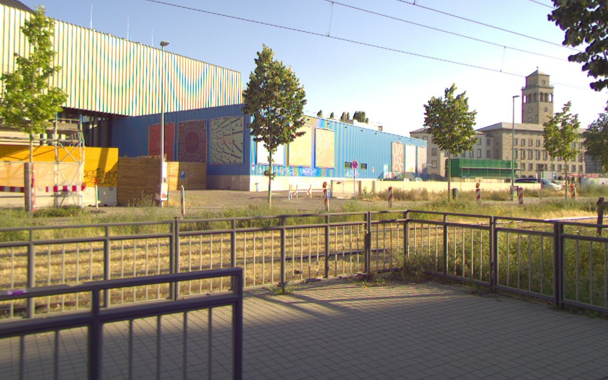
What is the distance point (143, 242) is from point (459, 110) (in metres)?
16.9

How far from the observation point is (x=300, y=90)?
54.4ft

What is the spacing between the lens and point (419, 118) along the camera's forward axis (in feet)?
76.0

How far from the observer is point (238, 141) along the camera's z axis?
4457 cm

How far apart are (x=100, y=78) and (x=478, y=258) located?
53580mm

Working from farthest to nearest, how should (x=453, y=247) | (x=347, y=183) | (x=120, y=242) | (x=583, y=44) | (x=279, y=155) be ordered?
(x=279, y=155)
(x=347, y=183)
(x=120, y=242)
(x=583, y=44)
(x=453, y=247)

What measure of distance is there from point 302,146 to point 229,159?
31.6ft

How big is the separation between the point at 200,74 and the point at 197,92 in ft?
8.37

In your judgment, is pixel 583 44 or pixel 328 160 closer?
pixel 583 44

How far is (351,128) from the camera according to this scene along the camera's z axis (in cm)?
6136

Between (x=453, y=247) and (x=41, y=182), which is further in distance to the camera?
(x=41, y=182)

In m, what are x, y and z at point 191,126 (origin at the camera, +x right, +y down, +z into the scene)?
(-11.74, -6.41, 47.96)

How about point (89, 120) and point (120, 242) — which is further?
point (89, 120)

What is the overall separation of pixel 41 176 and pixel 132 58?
3681 centimetres

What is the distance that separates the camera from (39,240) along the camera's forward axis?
9930mm

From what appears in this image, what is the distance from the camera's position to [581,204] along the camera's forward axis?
25.9 meters

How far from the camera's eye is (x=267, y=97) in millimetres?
17217

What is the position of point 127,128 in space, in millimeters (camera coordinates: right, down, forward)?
(-20993, -7091, 54118)

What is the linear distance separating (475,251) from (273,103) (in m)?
12.0

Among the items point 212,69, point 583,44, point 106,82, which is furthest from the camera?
point 212,69

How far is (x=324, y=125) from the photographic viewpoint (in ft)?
182

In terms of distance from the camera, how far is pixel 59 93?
19961 mm

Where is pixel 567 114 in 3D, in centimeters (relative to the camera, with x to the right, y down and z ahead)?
(1528, -426, 2825)
